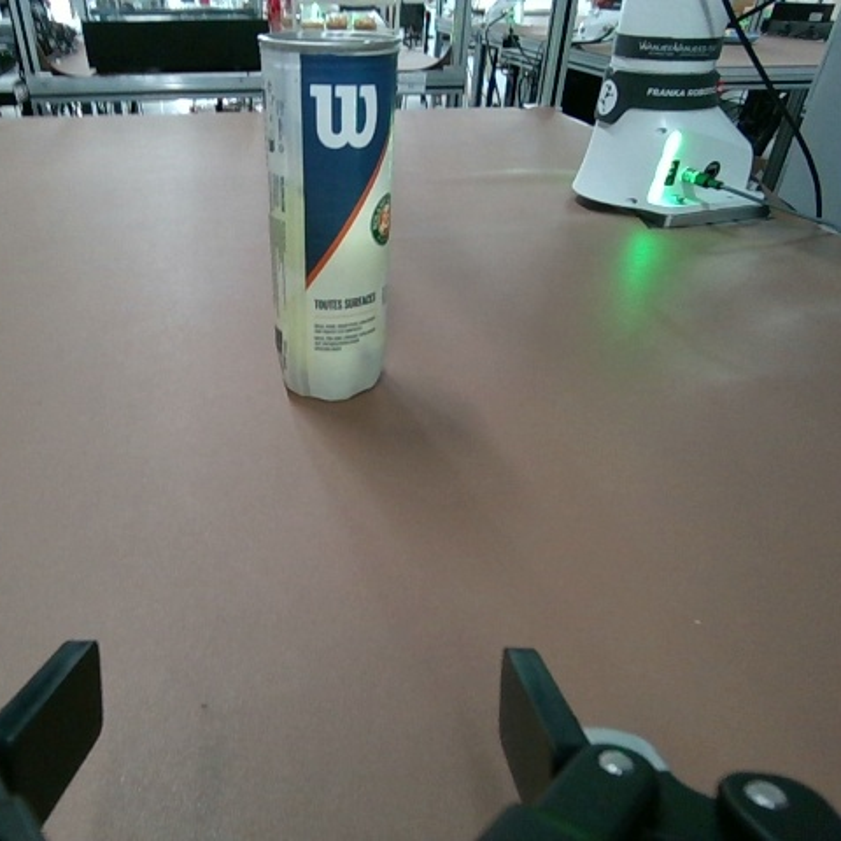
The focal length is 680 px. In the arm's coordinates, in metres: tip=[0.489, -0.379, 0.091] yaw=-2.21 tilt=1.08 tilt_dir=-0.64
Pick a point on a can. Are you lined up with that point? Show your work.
Can: pixel (328, 79)
Going straight down, the gripper lands: below the image
Error right in the image: about 0.006 m
Error up in the image: about 0.276 m
Image right, in the arm's axes = (cos(yaw), sin(yaw)) = (cos(-2.21), sin(-2.21)) = (-0.597, -0.803)
Image up, in the arm's axes = (-sin(yaw), cos(yaw)) = (0.803, -0.597)
Move = error right * image right + error up * image up = 0.006 * (-0.597, -0.803) + 0.276 * (0.803, -0.597) = (0.218, -0.170) m
Goal = tip + move = (0.489, -0.379) + (0.218, -0.170) = (0.707, -0.549) m
Distance to move = sqrt(0.218^2 + (-0.170)^2) = 0.276 m
Lined up (within 0.02 m)? 0.276 >= 0.02, so no
